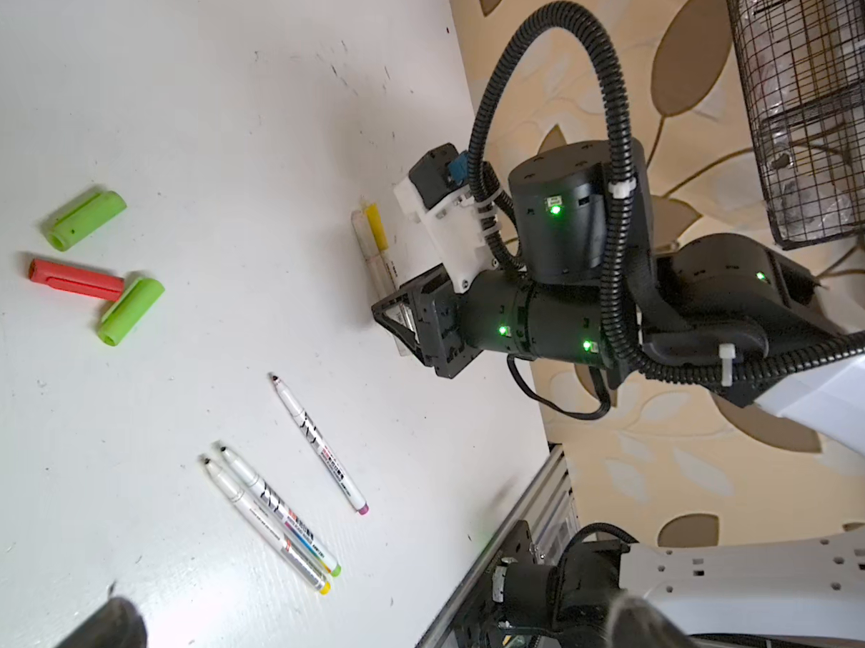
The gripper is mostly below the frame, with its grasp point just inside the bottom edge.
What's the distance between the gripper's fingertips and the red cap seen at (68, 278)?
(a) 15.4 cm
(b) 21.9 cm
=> b
